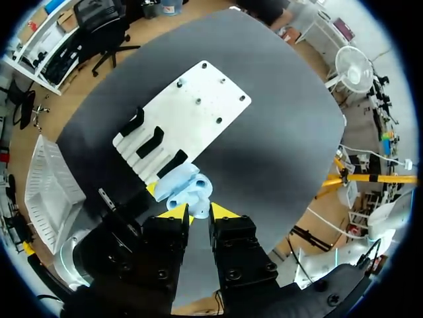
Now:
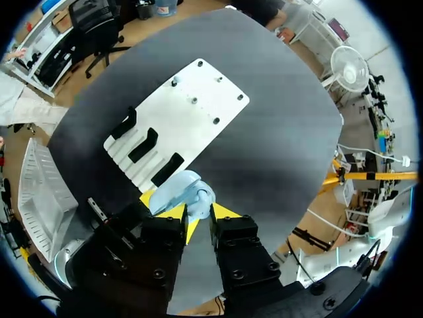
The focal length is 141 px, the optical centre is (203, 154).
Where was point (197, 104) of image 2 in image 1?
[201, 104]
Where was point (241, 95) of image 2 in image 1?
[243, 96]
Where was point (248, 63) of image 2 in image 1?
[251, 64]
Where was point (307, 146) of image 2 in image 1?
[308, 145]
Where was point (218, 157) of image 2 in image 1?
[220, 154]
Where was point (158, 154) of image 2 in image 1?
[164, 150]
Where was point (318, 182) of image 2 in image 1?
[318, 181]
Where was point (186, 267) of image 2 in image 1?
[187, 260]
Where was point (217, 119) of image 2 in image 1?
[220, 119]
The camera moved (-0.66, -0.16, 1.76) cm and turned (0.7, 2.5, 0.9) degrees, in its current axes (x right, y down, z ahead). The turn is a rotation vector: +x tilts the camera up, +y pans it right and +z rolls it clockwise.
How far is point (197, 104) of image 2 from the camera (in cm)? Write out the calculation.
In image 1: (201, 104)
Lens distortion: small
With the camera's turn undone = (201, 104) rotated by (-0.7, -2.5, -0.9) degrees = (194, 106)
Disparity in x = 194 - 197 = -3 px, too small to triangulate
Estimated depth: about 26.9 cm
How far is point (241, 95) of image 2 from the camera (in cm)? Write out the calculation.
In image 1: (243, 96)
Lens distortion: too large to triangulate
Estimated depth: about 28.0 cm
